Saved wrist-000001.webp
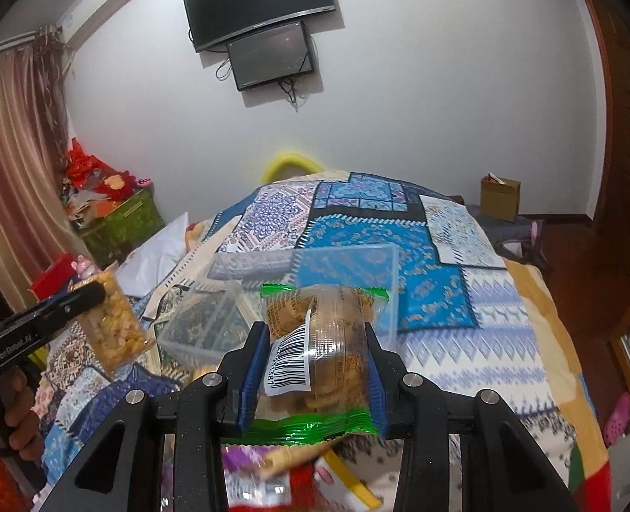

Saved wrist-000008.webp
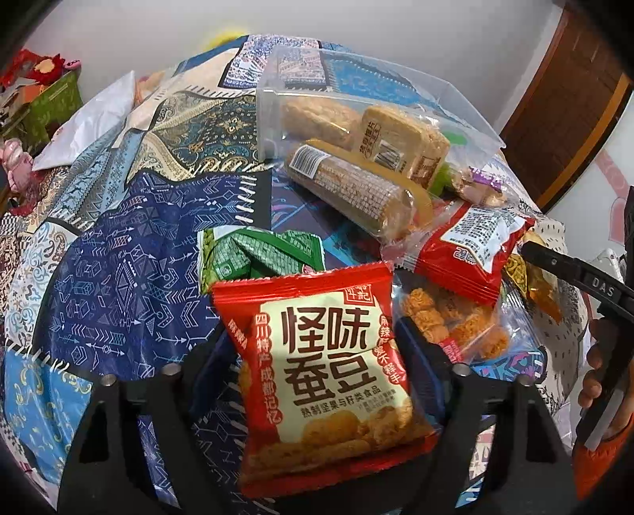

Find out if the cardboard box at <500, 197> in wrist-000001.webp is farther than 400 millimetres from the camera Yep
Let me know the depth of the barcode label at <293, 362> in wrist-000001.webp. About 94 millimetres
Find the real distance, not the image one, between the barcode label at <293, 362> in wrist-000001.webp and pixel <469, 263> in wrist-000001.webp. About 343 millimetres
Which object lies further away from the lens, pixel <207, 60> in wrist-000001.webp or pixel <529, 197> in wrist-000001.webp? Pixel <529, 197> in wrist-000001.webp
